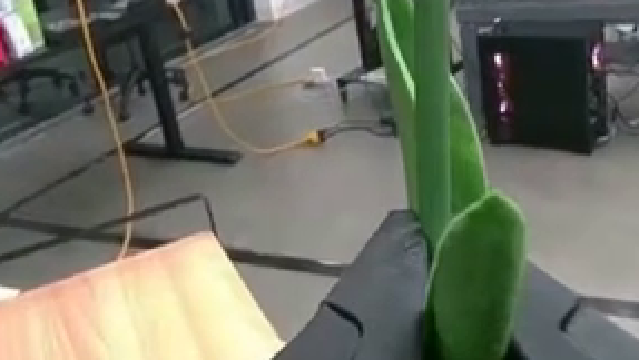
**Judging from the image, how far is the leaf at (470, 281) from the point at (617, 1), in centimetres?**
approx 304.8 cm

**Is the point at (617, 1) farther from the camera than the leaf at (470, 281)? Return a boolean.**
true

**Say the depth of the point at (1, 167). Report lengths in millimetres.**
It's roughly 3856 mm from the lens.

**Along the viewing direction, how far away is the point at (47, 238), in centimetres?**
301.8 cm or so.

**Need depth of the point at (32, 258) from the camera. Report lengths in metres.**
Maybe 2.878 m.

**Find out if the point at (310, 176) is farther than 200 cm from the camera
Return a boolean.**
true

